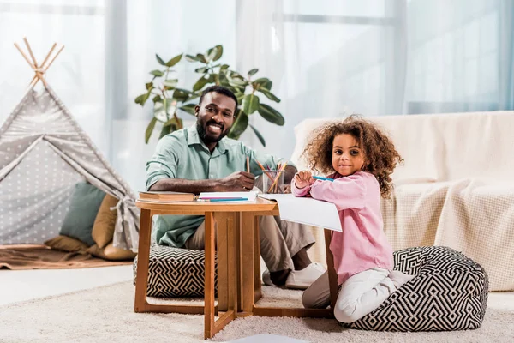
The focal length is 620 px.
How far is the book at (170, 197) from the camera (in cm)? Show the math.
Edge pixels: (139, 196), (195, 196)
Physical size ~ 17.2 cm
Size in the image = 195 - 139 = 56 px
Depth = focal length * physical size / size in the image = 620 * 17.2 / 56 = 190.4 cm
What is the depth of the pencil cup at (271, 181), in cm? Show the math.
Edge pixels: (273, 170), (273, 193)
Physical size ~ 7.6 cm
Size in the image = 193 - 170 = 23 px
Depth = focal length * physical size / size in the image = 620 * 7.6 / 23 = 204.9 cm
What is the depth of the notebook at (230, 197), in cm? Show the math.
Edge pixels: (197, 196), (256, 196)
Physical size ~ 17.6 cm
Size in the image = 256 - 197 = 59 px
Depth = focal length * physical size / size in the image = 620 * 17.6 / 59 = 184.9 cm
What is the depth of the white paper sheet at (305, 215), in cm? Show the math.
Edge pixels: (258, 196), (338, 213)
Physical size ~ 23.3 cm
Size in the image = sqrt((338 - 258)**2 + (213 - 196)**2) = 82 px
Depth = focal length * physical size / size in the image = 620 * 23.3 / 82 = 176.2 cm
